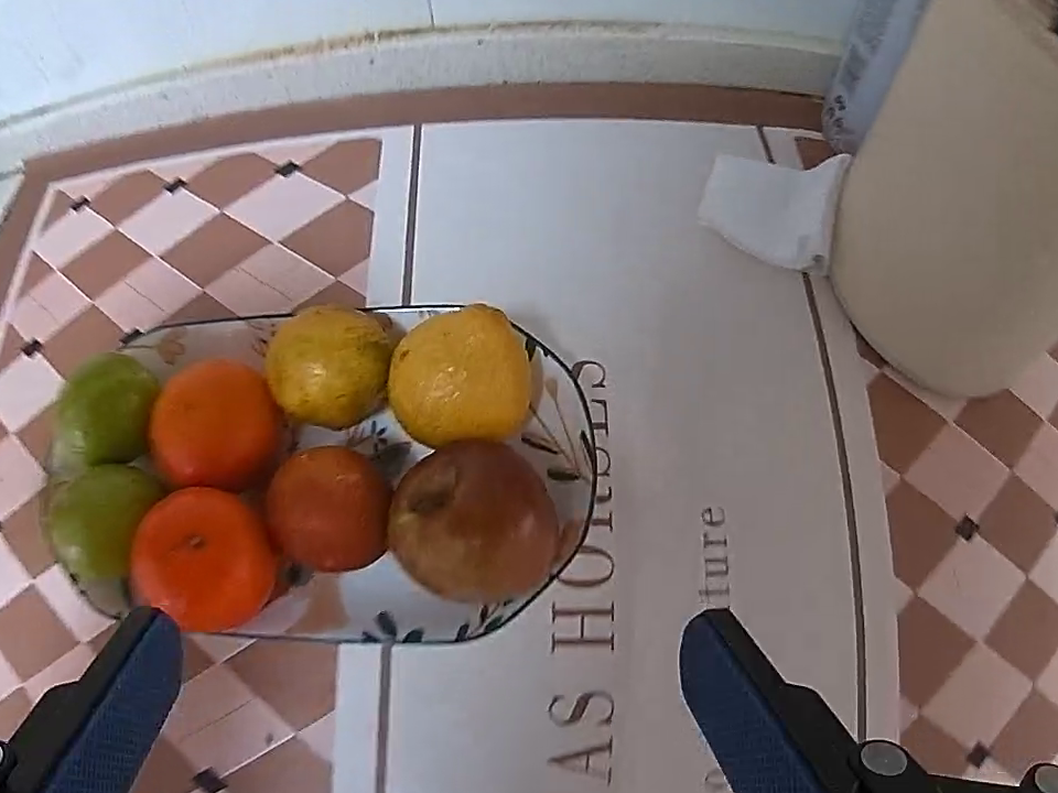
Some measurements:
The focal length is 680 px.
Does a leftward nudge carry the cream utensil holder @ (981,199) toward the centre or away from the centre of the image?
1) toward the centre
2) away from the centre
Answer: 1
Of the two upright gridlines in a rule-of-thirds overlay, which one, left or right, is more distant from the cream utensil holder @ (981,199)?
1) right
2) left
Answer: 2
